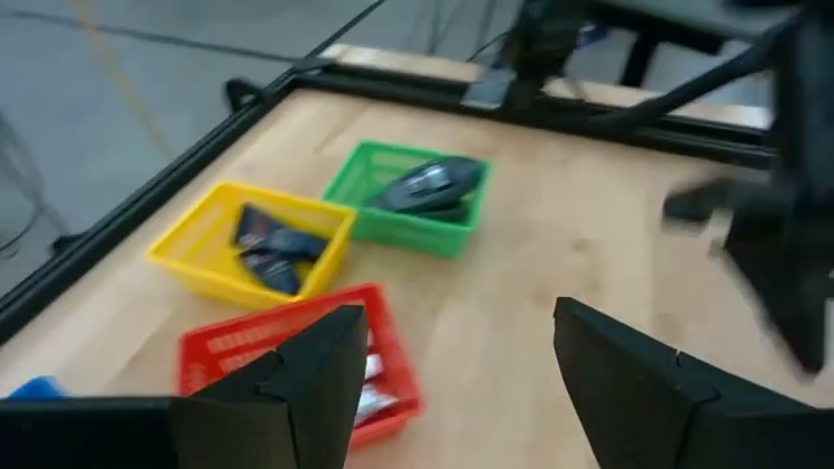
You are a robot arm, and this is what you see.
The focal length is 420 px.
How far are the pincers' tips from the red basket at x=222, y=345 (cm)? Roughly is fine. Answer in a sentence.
Distance from the claw tips to the red basket is estimated at 27 centimetres.

